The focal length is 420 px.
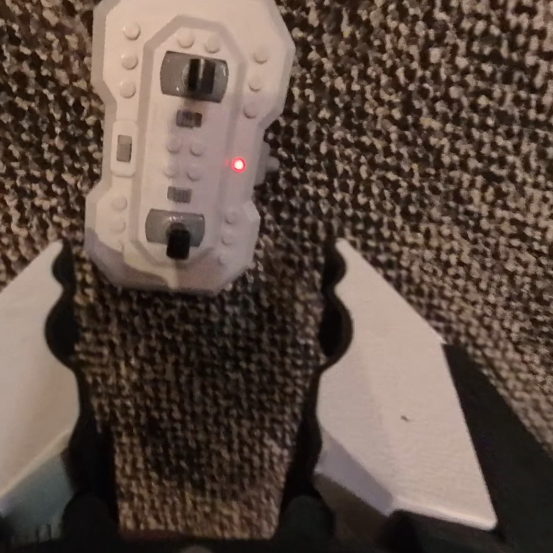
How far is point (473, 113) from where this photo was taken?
0.20m

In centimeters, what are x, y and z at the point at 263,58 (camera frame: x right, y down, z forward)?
(-0.6, -7.3, 14.5)

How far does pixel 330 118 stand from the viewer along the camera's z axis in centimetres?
18.7

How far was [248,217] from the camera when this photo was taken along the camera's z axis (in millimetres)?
162

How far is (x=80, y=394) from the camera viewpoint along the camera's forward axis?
71 mm

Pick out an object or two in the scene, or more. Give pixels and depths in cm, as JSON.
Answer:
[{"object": "white studded remote-style controller", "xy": [181, 154], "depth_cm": 14.3}]

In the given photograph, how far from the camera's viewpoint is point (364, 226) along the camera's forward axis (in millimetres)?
212

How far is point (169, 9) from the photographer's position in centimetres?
13.1

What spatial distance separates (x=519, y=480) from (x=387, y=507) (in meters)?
0.02

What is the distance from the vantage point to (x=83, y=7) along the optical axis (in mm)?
145

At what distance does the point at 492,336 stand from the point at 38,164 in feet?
0.82

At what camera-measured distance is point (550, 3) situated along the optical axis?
0.20 metres

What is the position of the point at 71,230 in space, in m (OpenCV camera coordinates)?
(-0.091, -0.020, 0.172)
